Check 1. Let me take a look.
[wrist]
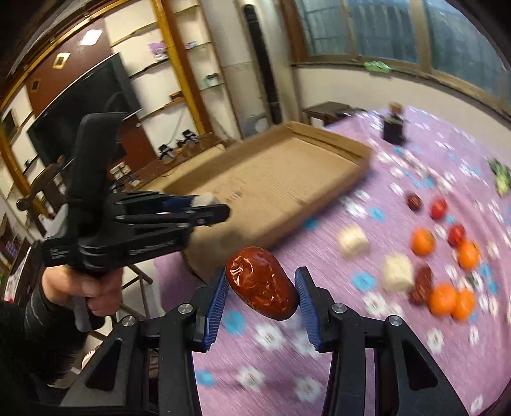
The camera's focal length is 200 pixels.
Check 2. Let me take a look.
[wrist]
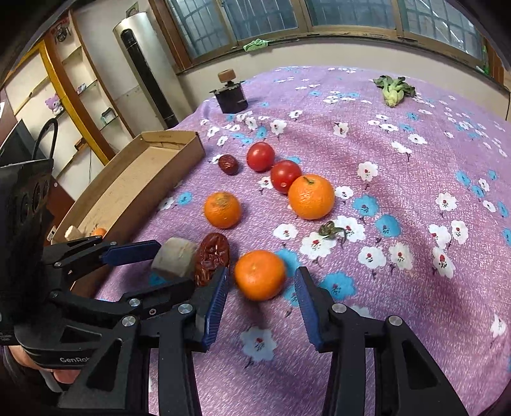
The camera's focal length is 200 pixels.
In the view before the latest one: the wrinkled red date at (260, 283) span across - 1.2 inches
